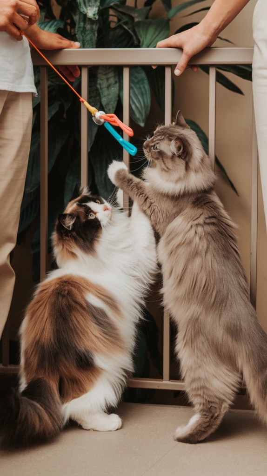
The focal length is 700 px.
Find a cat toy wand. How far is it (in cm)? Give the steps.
Location: (96, 113)
Edge pixels: (19, 30), (136, 151)
Span in pixels = sqrt((136 - 19)^2 + (151 - 30)^2) = 168 px
Physical span: about 39.3 cm
Depth = focal length * physical span / span in pixels = 700 * 39.3 / 168 = 163.7 cm
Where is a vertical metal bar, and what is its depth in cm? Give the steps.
Location: (167, 121)
Edge pixels: (165, 380), (167, 66)
Span in pixels = sqrt((167 - 165)^2 + (380 - 66)^2) = 314 px
Physical span: about 75.9 cm
Depth = focal length * physical span / span in pixels = 700 * 75.9 / 314 = 169.2 cm
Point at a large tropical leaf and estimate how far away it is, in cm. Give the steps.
Location: (205, 148)
Edge pixels: (189, 119), (238, 194)
Span in pixels = sqrt((238 - 189)^2 + (194 - 119)^2) = 90 px
Physical span: about 28.1 cm
Depth = focal length * physical span / span in pixels = 700 * 28.1 / 90 = 218.6 cm
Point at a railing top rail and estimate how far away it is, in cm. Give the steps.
Location: (142, 57)
Edge pixels: (33, 57), (252, 55)
Span in pixels = sqrt((252 - 33)^2 + (57 - 55)^2) = 219 px
Physical span: about 51.3 cm
Depth = focal length * physical span / span in pixels = 700 * 51.3 / 219 = 164.0 cm
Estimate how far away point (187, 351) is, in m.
1.52
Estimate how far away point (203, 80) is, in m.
2.41
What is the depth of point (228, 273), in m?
1.52
